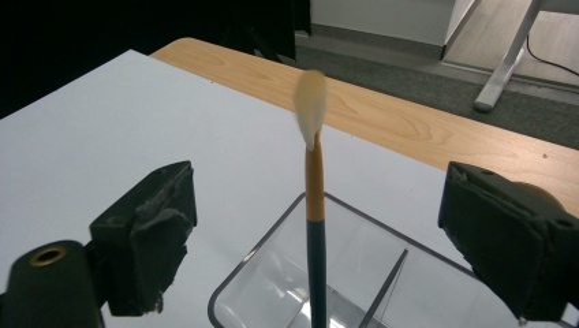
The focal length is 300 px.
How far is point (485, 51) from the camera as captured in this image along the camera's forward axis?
1.476 metres

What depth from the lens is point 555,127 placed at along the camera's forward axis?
3.639 feet

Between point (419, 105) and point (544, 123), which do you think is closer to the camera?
point (419, 105)

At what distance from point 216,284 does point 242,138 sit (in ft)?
0.475

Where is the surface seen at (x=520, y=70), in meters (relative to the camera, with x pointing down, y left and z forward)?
(-0.428, -1.064, 1.351)

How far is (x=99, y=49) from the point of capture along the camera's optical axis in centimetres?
86.1

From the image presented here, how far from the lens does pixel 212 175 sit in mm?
273

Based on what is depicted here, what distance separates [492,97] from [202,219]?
1343 millimetres

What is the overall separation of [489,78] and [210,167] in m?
1.496

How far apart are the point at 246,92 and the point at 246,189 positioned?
0.580ft

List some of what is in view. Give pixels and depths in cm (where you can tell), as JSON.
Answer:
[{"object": "brush", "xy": [314, 226], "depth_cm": 11.8}, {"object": "clear plastic holder", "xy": [273, 287]}]

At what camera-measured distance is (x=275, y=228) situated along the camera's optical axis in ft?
0.378

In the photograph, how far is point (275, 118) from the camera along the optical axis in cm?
31.5

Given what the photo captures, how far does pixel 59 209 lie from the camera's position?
0.268 metres

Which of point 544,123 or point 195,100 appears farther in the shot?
point 544,123

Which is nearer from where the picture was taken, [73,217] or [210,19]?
[73,217]

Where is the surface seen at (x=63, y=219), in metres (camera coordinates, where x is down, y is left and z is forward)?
(0.049, 0.199, 0.259)

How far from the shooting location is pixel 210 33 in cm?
125.7
